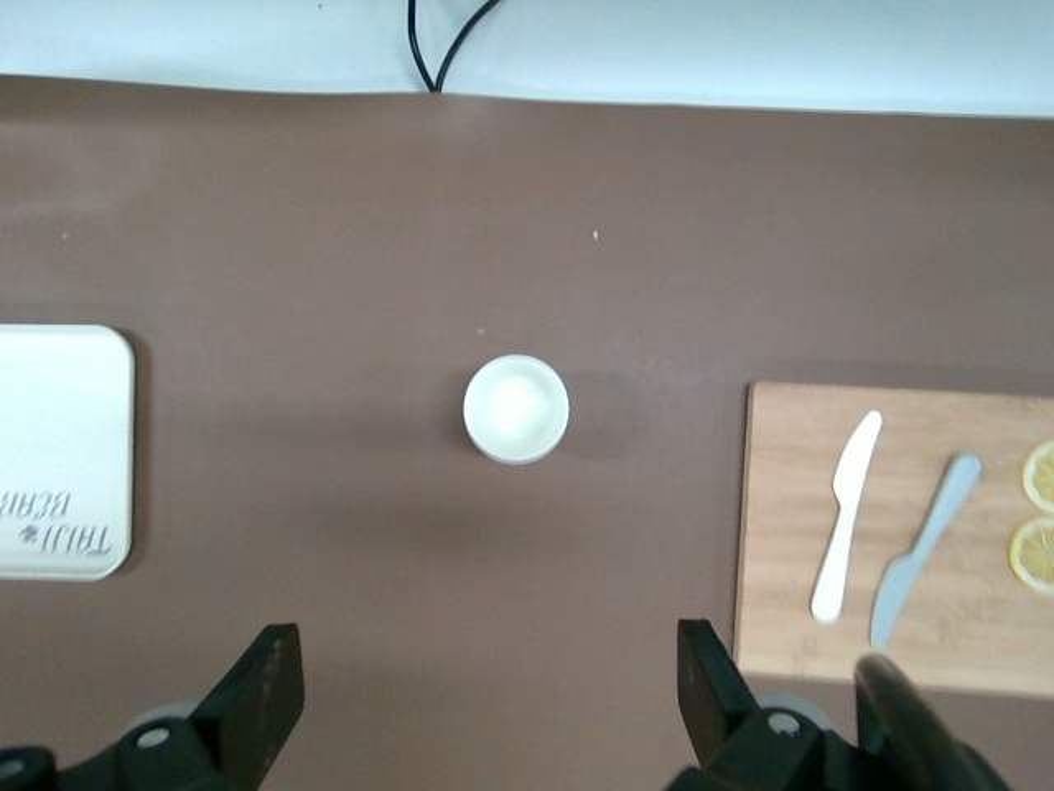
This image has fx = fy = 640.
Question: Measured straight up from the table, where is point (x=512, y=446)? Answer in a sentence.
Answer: Its height is 2.6 in.

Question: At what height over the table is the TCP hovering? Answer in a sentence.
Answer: I'd estimate 14.9 in.

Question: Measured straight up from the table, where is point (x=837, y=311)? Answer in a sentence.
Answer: It's 0.0 in up.

